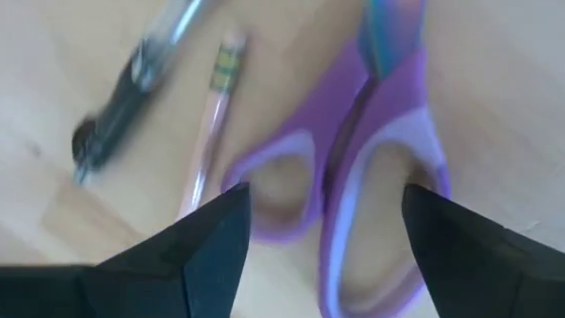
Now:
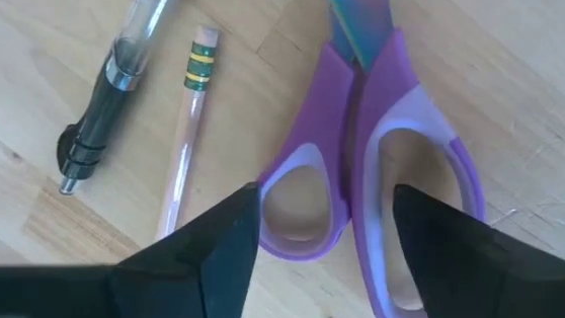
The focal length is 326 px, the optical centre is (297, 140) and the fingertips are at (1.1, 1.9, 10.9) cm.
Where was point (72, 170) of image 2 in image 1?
[86, 163]
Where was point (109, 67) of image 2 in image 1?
[135, 64]
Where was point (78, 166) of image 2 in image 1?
[93, 159]
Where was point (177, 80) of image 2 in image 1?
[202, 81]
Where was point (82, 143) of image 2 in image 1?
[99, 136]
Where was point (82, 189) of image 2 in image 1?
[96, 183]
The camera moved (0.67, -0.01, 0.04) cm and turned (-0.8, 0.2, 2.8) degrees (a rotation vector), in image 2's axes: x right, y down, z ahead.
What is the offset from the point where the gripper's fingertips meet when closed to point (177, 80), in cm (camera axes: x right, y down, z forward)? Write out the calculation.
In image 1: (202, 81)
Lens distortion: small
With the camera's turn undone = (202, 81) rotated by (0.8, -0.2, -2.8) degrees = (198, 81)
Parallax in x = 198 − 177 = 21 px
Pixels from centre = 198 − 297 = -99 px
Depth = (focal length × move right − pixels from centre × move ahead) ÷ parallax = (326 × 0.67 − (-99) × 0.04) ÷ 21 = (218.42 − (-3.96)) ÷ 21 = 222.38 ÷ 21 = 10.6 cm
Right of the camera = (x − centre x) × depth ÷ focal length = (177 − 297) × 10.6 ÷ 326 = -3.9 cm
Down from the camera = (y − centre y) × depth ÷ focal length = (80 − 140) × 10.6 ÷ 326 = -2.0 cm
From the fingertips = (right, down, depth) − fingertips = (-3.9, -2.0, 10.6) − (1.1, 1.9, 10.9) = (-5.0, -3.9, -0.3) cm
Would closing now pinch that exact spot? no
